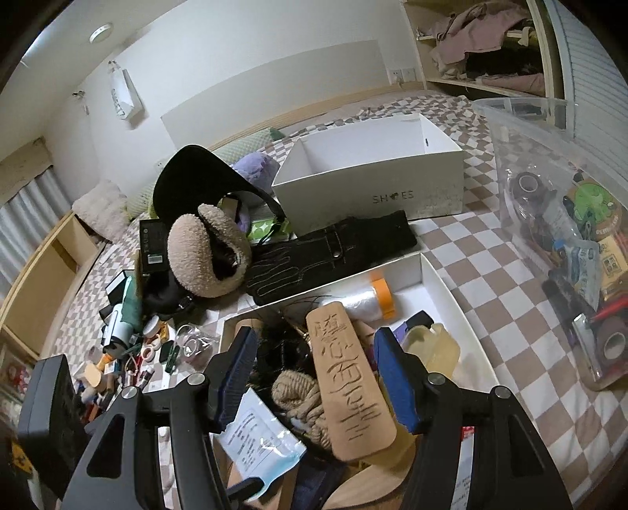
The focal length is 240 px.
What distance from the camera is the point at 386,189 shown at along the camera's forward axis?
1.118 feet

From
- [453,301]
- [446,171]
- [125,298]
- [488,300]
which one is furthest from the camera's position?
[125,298]

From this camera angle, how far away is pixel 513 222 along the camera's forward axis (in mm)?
264

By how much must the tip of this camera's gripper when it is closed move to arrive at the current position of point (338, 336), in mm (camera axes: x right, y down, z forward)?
(19, 23, 83)

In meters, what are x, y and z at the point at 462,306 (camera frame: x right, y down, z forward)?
(0.172, 0.043, 0.247)

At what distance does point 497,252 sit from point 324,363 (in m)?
0.28

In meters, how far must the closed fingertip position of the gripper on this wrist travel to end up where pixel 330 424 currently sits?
0.07

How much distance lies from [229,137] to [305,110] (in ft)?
1.31

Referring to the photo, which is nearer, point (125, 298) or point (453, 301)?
point (453, 301)

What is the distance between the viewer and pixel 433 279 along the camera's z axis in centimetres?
25.1

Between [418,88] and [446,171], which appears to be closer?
[446,171]

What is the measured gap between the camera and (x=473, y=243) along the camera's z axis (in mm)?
301

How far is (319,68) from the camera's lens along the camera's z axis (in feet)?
2.85

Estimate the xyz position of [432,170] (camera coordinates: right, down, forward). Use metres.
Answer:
(0.171, -0.147, 0.306)

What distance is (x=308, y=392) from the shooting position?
17.1cm

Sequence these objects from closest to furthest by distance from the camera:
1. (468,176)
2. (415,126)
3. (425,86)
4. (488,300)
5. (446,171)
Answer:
(488,300) < (446,171) < (468,176) < (415,126) < (425,86)

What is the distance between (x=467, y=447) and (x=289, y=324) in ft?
0.77

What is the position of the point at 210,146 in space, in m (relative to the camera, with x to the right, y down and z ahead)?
(-0.536, -0.628, 1.032)

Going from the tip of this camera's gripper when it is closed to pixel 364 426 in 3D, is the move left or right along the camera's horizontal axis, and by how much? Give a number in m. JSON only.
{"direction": "right", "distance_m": 0.030}

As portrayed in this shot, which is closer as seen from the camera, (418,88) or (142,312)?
(142,312)

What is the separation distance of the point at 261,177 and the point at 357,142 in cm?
25.0

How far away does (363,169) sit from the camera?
0.32 metres

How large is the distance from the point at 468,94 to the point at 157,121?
1.50 meters

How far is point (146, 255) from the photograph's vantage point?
1.200ft

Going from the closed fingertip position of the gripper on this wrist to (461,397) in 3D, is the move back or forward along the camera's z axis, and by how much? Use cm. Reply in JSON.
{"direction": "back", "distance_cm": 6.7}

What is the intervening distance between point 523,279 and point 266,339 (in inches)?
13.23

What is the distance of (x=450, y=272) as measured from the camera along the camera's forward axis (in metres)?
0.28
